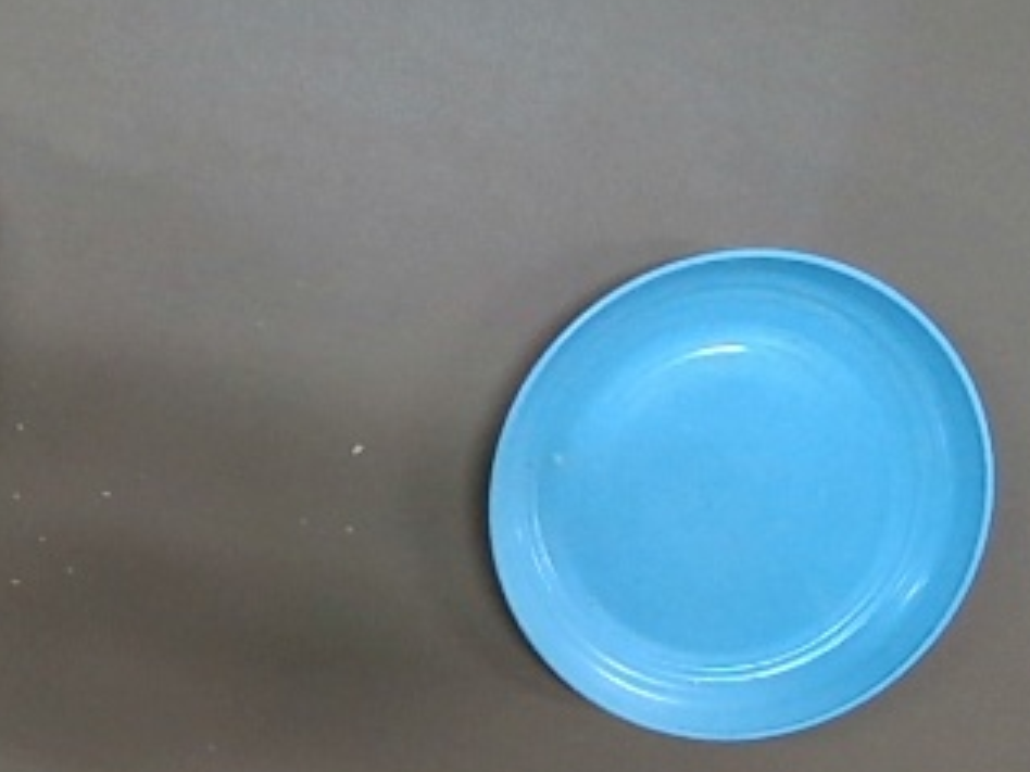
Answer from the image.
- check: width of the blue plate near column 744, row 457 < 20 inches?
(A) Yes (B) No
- A
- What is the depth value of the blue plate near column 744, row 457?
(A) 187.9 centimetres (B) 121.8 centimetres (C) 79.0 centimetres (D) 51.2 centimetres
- D
